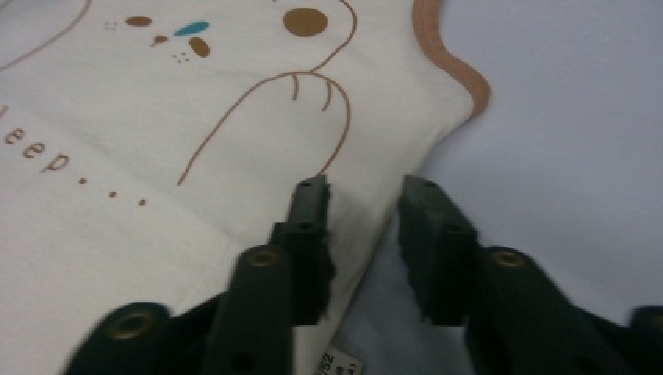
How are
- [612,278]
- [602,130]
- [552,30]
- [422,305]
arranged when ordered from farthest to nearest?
1. [552,30]
2. [602,130]
3. [612,278]
4. [422,305]

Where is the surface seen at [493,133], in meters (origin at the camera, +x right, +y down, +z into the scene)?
(0.058, -0.019, 0.121)

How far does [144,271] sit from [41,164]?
6.7 centimetres

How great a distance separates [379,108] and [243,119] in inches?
2.08

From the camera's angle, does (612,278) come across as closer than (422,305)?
No

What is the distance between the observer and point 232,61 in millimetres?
148

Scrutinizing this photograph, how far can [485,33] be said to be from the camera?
14.4cm

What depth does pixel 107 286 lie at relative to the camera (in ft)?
0.348

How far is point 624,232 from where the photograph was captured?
0.333 ft

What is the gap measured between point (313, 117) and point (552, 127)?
3.40 inches

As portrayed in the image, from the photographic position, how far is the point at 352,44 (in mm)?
147

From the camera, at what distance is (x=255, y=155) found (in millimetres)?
125

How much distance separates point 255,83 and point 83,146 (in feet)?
0.236

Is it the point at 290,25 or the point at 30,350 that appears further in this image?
the point at 290,25

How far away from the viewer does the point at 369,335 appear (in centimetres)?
9.4

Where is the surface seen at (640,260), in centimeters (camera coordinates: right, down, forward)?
(8.9, 2.1, 9.8)

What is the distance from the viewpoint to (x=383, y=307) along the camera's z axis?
0.097m

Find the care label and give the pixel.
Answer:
[336,364]
